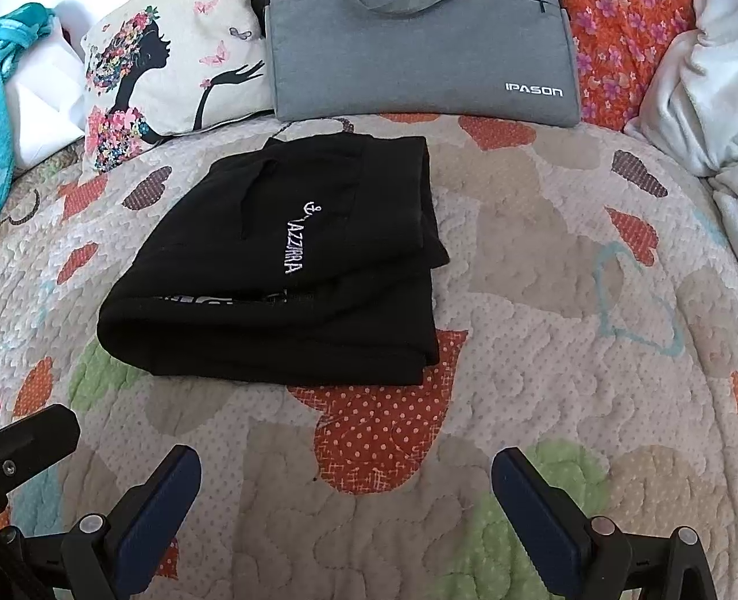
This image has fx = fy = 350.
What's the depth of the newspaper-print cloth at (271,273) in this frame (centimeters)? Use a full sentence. I can't see the newspaper-print cloth here.
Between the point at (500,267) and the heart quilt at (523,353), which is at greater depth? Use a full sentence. Depth comparison of the point at (500,267) and the heart quilt at (523,353): the farther is the point at (500,267).
